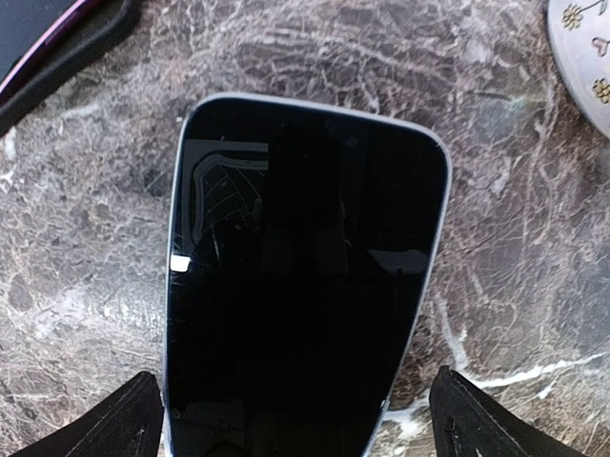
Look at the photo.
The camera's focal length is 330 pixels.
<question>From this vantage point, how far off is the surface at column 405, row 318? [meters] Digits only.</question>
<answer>0.099</answer>
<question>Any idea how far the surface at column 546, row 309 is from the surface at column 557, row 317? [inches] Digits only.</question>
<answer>0.4</answer>
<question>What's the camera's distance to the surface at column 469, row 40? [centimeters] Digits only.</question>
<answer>9.9</answer>
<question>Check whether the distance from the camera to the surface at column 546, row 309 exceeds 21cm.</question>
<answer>no</answer>
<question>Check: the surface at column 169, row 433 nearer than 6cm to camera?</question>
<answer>no</answer>
